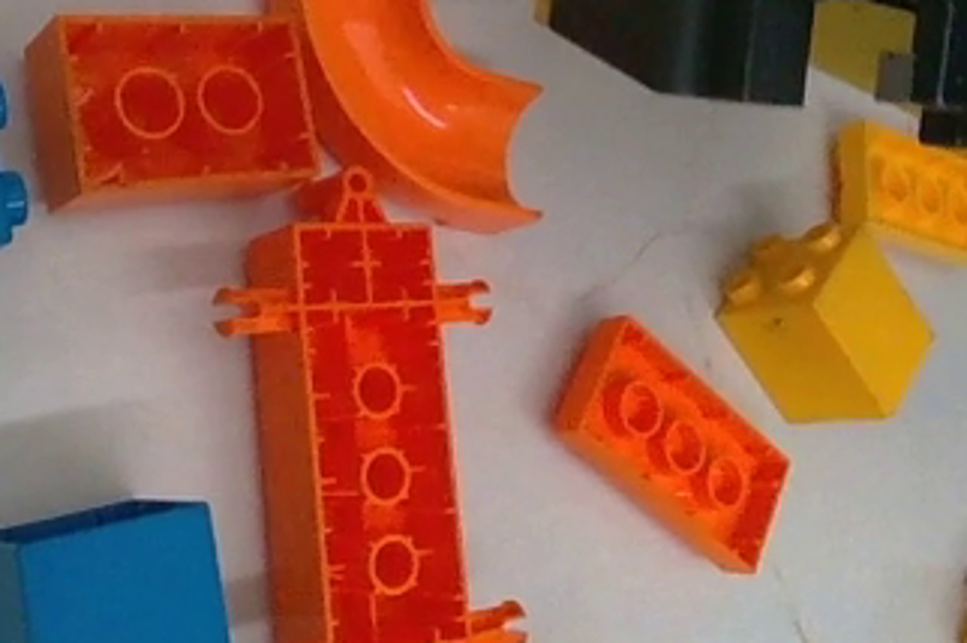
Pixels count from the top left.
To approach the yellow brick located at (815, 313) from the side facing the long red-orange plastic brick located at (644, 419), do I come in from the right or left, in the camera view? Left
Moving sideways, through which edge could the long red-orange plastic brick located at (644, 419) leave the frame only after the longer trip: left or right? Left
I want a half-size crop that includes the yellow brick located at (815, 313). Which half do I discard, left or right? Left
